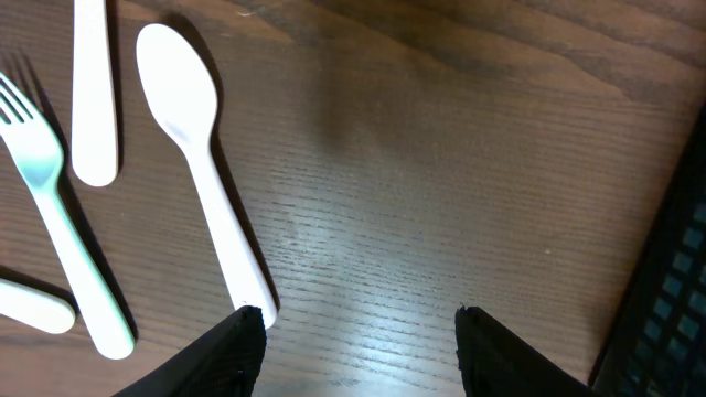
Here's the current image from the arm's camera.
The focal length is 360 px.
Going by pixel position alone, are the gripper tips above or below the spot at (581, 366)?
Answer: The gripper tips appear above the spot at (581, 366) in the picture.
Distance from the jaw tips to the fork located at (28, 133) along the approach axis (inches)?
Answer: That'd be 4.0 inches.
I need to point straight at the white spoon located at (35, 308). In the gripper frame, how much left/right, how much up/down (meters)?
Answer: It's 0.180 meters to the left and 0.071 meters down in the gripper's frame.
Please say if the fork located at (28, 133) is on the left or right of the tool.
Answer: Should be left.
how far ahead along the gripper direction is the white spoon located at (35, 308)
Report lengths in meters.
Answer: 0.081 meters.
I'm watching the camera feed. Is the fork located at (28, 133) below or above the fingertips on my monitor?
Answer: In the image, the fork located at (28, 133) is above the fingertips.
